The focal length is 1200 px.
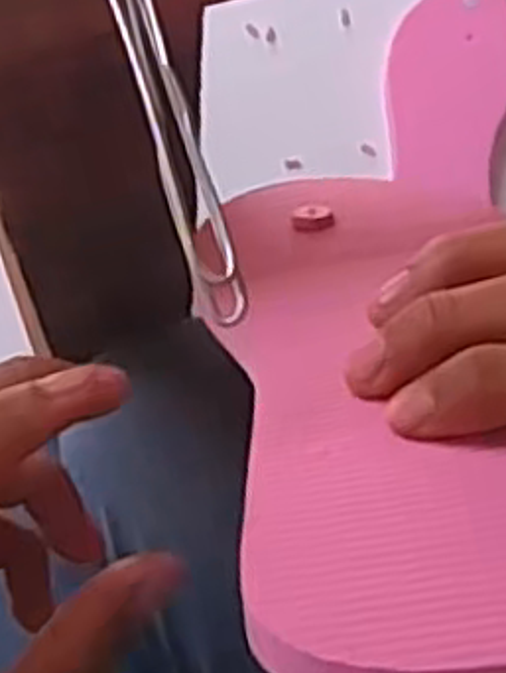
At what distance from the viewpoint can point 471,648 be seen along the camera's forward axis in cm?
19.1

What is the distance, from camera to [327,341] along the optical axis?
295 millimetres

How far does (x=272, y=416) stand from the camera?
262 mm

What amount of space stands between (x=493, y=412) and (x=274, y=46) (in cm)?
69.7

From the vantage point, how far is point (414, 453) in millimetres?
240

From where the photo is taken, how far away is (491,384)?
234 millimetres

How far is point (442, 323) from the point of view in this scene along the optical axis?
25.2 centimetres

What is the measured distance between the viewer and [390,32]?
2.930 feet

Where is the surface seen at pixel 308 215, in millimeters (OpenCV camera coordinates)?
(17, -37, 365)

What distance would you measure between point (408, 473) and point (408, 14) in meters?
0.708

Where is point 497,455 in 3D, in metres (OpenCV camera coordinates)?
(0.048, 0.023, 0.233)

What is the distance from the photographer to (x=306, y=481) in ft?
0.780

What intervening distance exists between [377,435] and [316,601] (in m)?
0.052

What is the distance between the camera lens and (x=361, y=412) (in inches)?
10.15

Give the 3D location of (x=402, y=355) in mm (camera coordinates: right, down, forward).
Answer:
(32, 4, 254)
